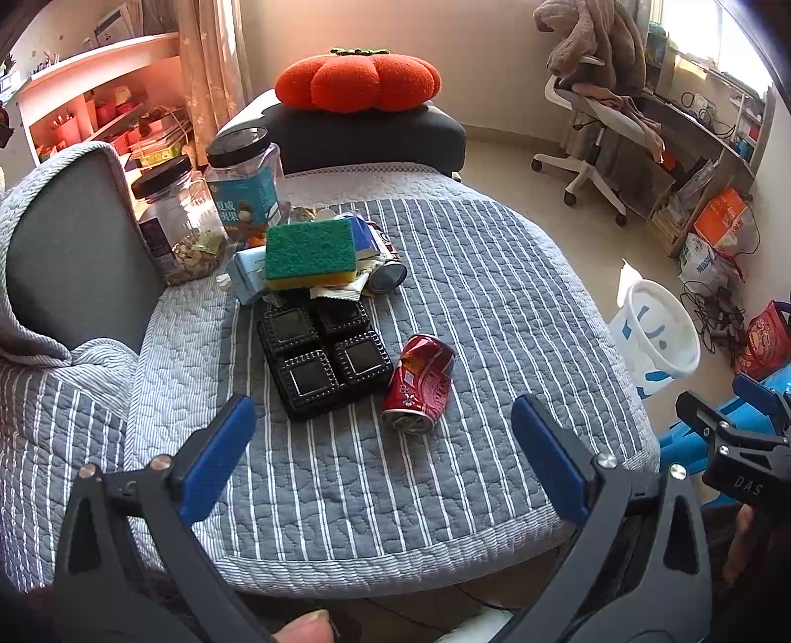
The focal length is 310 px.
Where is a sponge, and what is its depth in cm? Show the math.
Pixel: (314, 253)
Opposite edges: (265, 258), (354, 250)
Size in the image = sqrt((354 - 265)^2 + (258 - 250)^2) = 89 px
True size: about 8.6 cm
Depth = focal length * true size / size in the image = 310 * 8.6 / 89 = 30.0 cm
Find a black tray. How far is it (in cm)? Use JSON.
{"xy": [328, 360], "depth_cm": 27.0}
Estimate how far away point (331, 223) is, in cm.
29.1
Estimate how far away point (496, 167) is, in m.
1.265
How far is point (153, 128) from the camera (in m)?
0.838
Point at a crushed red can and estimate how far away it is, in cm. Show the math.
Pixel: (418, 391)
Opposite edges: (405, 432), (436, 338)
Size in the image = sqrt((436 - 405)^2 + (432 - 338)^2) = 99 px
True size: about 9.2 cm
Depth = focal length * true size / size in the image = 310 * 9.2 / 99 = 28.8 cm
